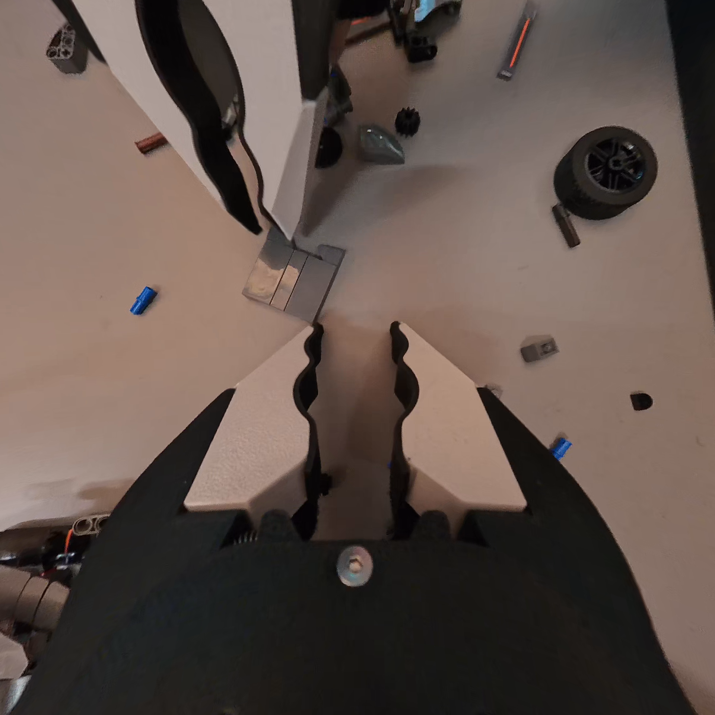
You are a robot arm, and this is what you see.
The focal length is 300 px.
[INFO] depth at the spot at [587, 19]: 17 centimeters.
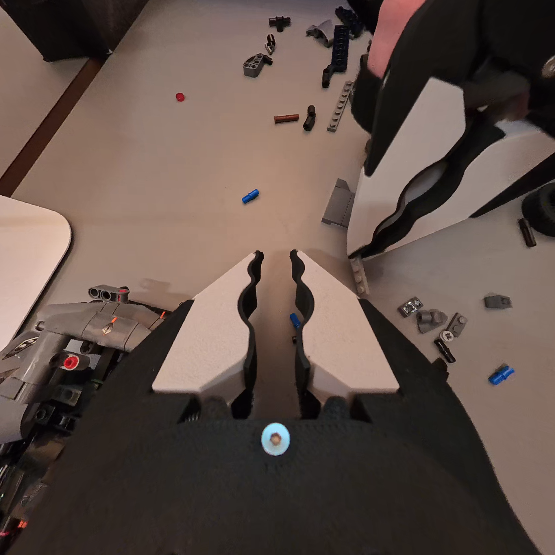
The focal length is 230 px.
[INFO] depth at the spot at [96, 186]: 21 centimeters.
